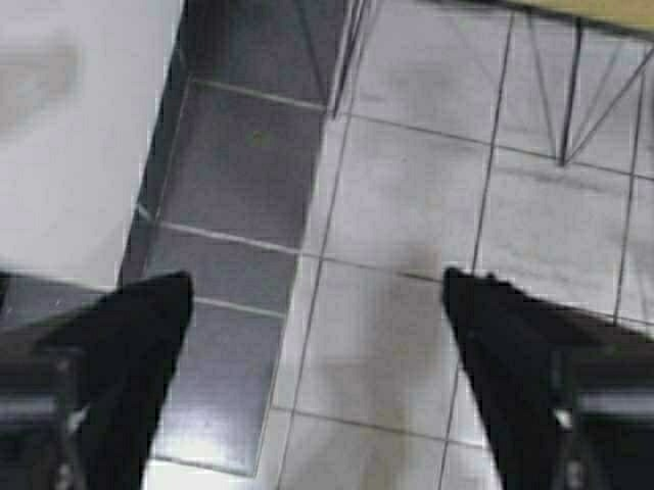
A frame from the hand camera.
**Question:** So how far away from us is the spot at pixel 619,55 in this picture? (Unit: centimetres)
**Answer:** It's 131 centimeters away.

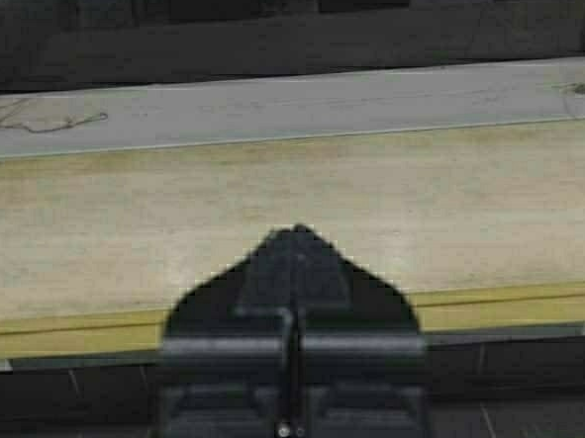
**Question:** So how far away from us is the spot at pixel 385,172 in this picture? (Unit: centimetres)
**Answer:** It's 117 centimeters away.

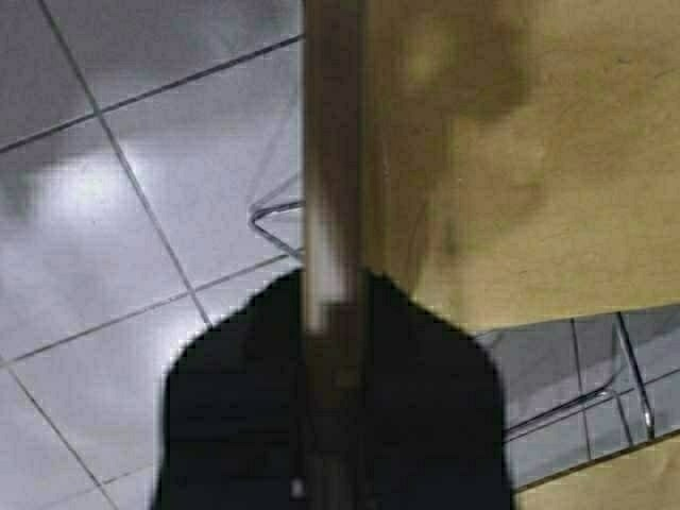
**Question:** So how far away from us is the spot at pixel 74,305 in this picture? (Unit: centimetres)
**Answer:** It's 96 centimeters away.

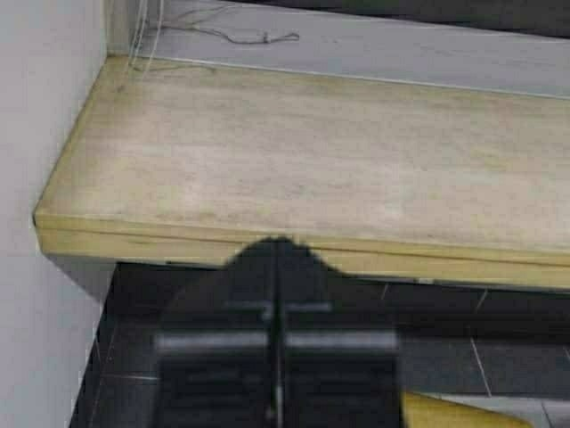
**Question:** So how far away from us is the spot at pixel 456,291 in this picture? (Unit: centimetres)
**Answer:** It's 158 centimeters away.

